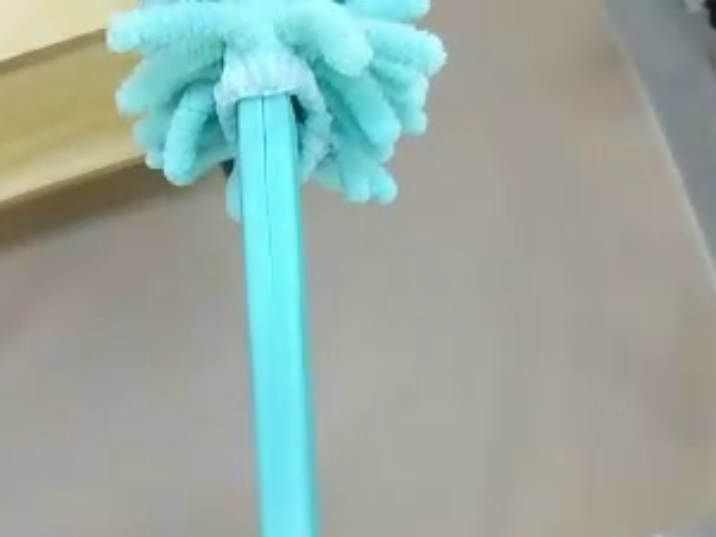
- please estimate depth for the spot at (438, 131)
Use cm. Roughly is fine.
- About 75 cm
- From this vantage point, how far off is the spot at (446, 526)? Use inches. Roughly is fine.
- About 27 in
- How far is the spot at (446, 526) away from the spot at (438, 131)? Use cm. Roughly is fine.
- About 33 cm
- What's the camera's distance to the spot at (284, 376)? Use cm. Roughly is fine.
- About 13 cm
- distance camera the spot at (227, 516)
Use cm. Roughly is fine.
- About 64 cm
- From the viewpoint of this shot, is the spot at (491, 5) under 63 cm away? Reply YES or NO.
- NO
